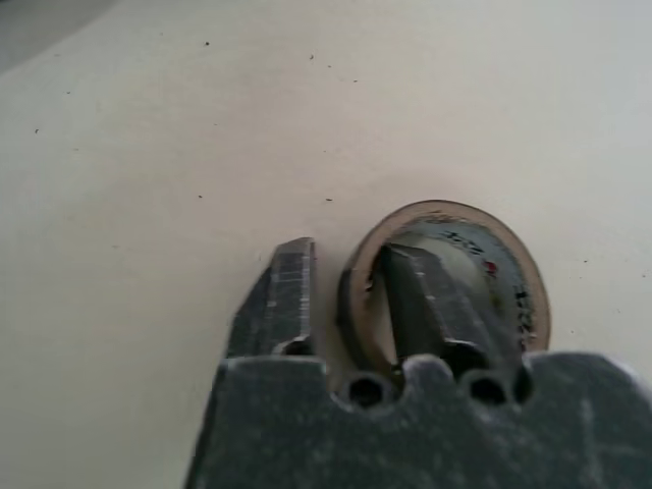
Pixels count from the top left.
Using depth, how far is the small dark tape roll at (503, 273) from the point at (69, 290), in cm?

About 11.2 centimetres.

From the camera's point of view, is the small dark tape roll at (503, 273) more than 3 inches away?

Yes.

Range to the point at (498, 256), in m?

About 0.109 metres.

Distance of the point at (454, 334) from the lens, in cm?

About 6.6 centimetres.

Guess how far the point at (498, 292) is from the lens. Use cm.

About 11.2 centimetres.

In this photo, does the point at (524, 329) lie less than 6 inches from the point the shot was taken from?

Yes.

